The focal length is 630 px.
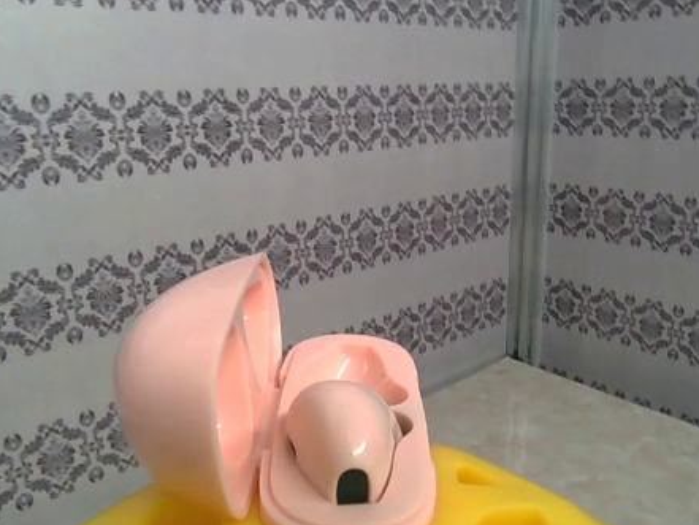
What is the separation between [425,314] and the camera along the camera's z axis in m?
0.800

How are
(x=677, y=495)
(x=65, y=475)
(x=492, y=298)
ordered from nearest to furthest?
(x=65, y=475) → (x=677, y=495) → (x=492, y=298)

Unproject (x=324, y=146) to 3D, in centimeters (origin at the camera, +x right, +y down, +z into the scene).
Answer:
(-2.7, -12.1, 65.2)

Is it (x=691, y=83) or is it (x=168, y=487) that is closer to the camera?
(x=168, y=487)

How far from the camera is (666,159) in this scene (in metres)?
0.728

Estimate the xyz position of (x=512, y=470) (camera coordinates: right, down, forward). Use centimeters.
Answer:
(16.1, 20.5, 61.8)

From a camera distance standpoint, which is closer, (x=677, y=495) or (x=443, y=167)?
(x=677, y=495)

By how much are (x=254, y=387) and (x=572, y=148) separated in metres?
0.810

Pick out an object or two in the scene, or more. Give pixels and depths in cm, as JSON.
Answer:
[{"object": "open pink charging case", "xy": [327, 506], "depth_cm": 6.6}]

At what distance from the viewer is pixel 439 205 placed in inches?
30.79

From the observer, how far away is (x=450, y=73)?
75.1cm

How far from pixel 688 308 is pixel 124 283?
63.3cm

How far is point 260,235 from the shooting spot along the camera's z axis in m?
0.622

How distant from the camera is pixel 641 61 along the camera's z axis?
2.389 ft

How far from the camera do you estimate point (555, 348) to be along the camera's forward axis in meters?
0.897

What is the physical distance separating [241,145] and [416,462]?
1.788 feet

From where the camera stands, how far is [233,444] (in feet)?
0.236

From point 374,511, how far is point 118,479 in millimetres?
573
